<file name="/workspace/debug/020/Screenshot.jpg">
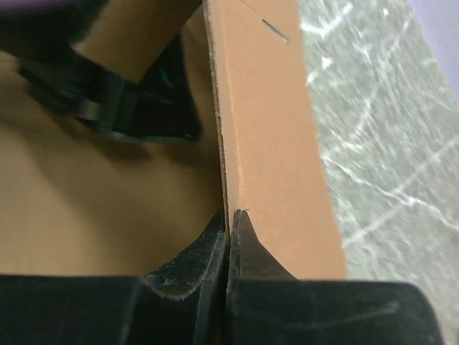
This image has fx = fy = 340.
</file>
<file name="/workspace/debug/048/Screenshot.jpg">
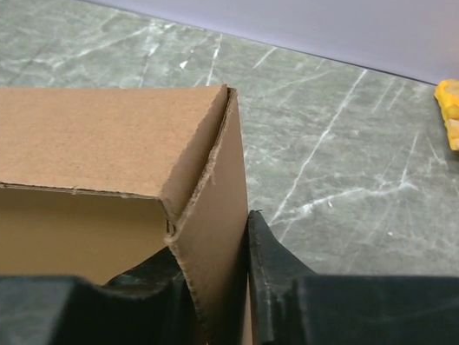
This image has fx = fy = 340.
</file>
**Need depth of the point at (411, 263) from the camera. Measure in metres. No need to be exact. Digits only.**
0.37

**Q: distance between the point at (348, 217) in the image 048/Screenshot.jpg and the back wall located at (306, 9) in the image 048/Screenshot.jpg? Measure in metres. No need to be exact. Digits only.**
0.32

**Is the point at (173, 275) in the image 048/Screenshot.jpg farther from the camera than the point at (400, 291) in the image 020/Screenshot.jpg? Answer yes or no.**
Yes.

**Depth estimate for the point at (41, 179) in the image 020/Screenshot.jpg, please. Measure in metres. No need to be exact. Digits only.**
0.22

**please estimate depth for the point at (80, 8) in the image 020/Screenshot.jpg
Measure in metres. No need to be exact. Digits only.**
0.15

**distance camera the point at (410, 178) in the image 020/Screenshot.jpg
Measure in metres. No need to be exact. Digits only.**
0.48

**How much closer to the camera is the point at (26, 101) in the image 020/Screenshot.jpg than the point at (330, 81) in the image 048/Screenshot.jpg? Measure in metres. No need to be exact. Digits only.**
0.30

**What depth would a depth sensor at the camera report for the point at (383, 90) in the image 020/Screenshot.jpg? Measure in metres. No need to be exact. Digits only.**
0.48

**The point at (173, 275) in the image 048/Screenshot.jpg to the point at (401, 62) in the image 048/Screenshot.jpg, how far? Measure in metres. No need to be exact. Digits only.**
0.57

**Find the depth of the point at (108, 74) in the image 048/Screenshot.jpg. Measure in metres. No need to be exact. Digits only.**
0.52

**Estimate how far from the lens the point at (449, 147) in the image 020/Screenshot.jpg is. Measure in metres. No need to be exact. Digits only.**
0.57

